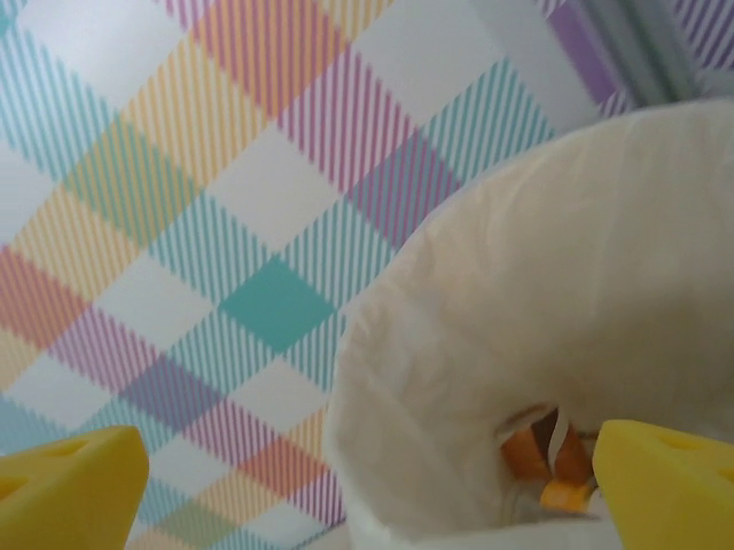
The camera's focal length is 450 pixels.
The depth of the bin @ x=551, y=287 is 35 cm.
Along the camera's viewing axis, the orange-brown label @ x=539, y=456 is 33 cm out.
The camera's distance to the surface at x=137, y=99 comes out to 36 cm.
